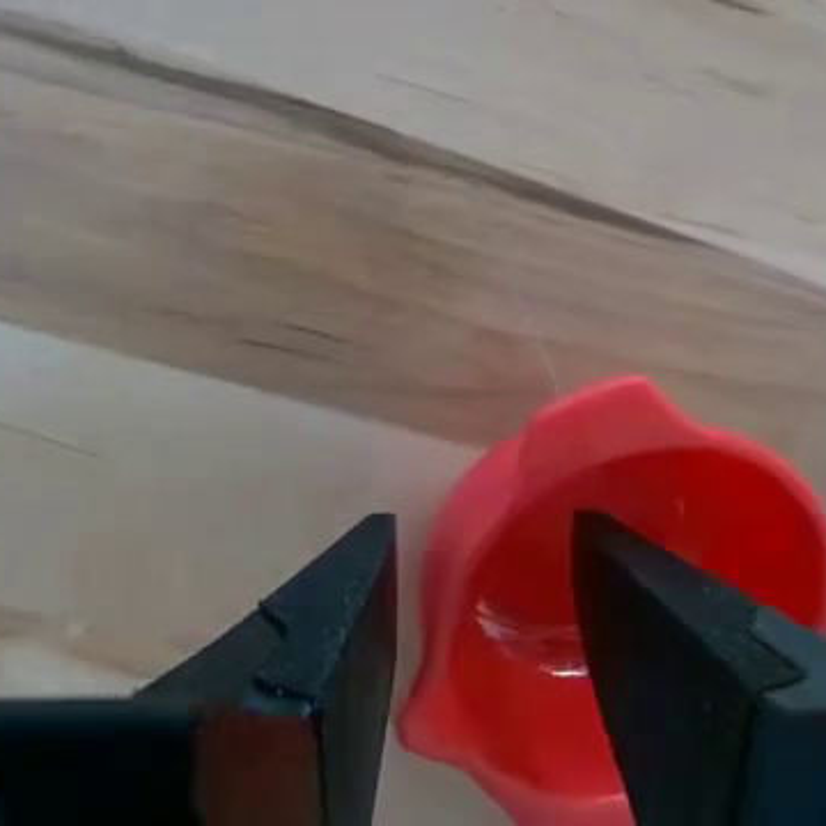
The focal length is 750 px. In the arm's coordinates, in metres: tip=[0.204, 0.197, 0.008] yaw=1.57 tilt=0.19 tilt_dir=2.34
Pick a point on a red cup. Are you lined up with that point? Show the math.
Red cup: at (492, 616)
Spot straight below the gripper: (471, 504)
Gap right in the picture: about 0.004 m
Gap up in the picture: about -0.020 m
Picture right, in the arm's axes = (cos(yaw), sin(yaw)) = (cos(1.57), sin(1.57)) = (0.001, 1.000)
Picture up, in the arm's axes = (-sin(yaw), cos(yaw)) = (-1.000, 0.001)
Move = gap right * picture right + gap up * picture up = 0.004 * (0.001, 1.000) + (-0.020) * (-1.000, 0.001) = (0.020, 0.004) m
Target = tip + move = (0.204, 0.197) + (0.020, 0.004) = (0.224, 0.201) m
Length of the move = sqrt(0.020^2 + 0.004^2) = 0.02040 m
Lined up (within 0.02 m)? 0.02040 >= 0.02, so no
